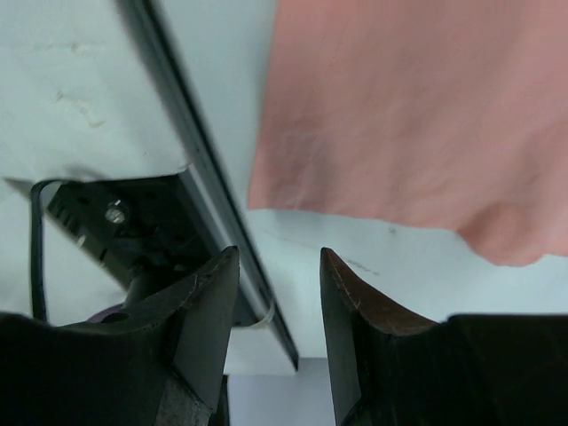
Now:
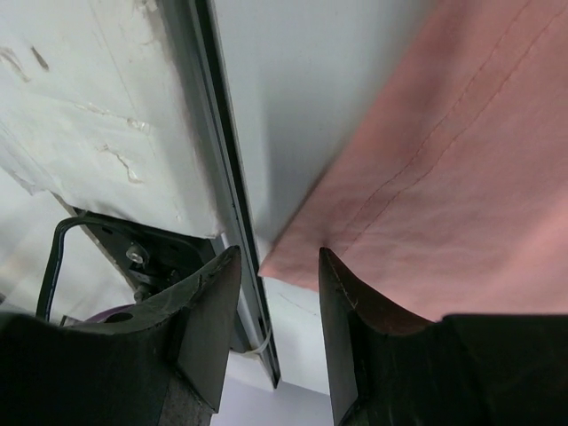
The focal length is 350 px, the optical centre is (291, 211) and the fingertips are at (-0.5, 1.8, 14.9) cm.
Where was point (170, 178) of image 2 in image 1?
[127, 108]
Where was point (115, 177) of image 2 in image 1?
[76, 128]
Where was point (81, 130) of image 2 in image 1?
[33, 81]
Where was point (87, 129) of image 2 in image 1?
[38, 76]
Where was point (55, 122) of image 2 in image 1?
[9, 80]
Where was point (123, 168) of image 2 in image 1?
[81, 114]
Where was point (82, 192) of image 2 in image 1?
[48, 160]
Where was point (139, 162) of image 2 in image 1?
[94, 99]
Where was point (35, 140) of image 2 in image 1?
out of view
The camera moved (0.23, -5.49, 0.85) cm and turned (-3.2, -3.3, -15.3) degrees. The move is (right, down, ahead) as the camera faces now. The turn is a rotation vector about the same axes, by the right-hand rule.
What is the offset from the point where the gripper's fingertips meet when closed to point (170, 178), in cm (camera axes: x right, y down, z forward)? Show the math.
In image 1: (127, 108)
Lens distortion: small
With the camera's turn undone = (127, 108) rotated by (3.2, 3.3, 15.3) degrees = (183, 52)
Disparity in y = 52 - 178 = -126 px
Pixels from centre = 52 - 211 = -159 px
Depth = (focal length × move down - pixels from centre × move ahead) / disparity = (350 × (-5.49) - (-159) × 0.85) / (-126) = (-1921.5 - (-135.15)) / (-126) = -1786.35 / (-126) = 14.2 cm
Right of the camera = (x - centre x) × depth / focal length = (170 - 291) × 14.2 / 350 = -4.9 cm
Down from the camera = (y - centre y) × depth / focal length = (178 - 211) × 14.2 / 350 = -1.3 cm
Offset = (right, down, depth) - fingertips = (-4.9, -1.3, 14.2) - (-0.5, 1.8, 14.9) = (-4.4, -3.1, -0.7) cm
Would the fingertips close on that exact spot? no
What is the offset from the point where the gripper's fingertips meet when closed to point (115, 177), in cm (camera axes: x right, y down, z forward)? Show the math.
In image 1: (76, 128)
Lens distortion: small
With the camera's turn undone = (76, 128) rotated by (3.2, 3.3, 15.3) degrees = (130, 59)
Disparity in y = 59 - 177 = -118 px
Pixels from centre = 59 - 211 = -152 px
Depth = (focal length × move down - pixels from centre × move ahead) / disparity = (350 × (-5.49) - (-152) × 0.85) / (-118) = (-1921.5 - (-129.2)) / (-118) = -1792.3 / (-118) = 15.2 cm
Right of the camera = (x - centre x) × depth / focal length = (115 - 291) × 15.2 / 350 = -7.6 cm
Down from the camera = (y - centre y) × depth / focal length = (177 - 211) × 15.2 / 350 = -1.5 cm
Offset = (right, down, depth) - fingertips = (-7.6, -1.5, 15.2) - (-0.5, 1.8, 14.9) = (-7.1, -3.3, 0.3) cm
Would the fingertips close on that exact spot? no
